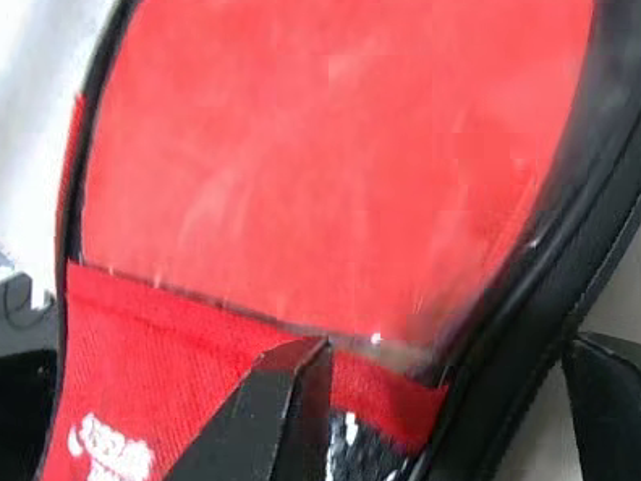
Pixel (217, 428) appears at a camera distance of 7.0 centimetres.
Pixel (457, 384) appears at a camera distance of 9.3 centimetres.
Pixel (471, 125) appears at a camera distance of 10.6 centimetres.
